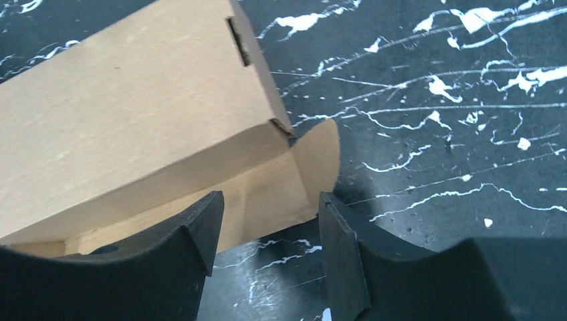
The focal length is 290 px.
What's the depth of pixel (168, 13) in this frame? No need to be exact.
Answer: 16 centimeters
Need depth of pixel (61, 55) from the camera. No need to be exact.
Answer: 17 centimeters
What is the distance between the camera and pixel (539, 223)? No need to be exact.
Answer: 15 centimeters
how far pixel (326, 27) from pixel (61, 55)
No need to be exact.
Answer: 16 centimeters
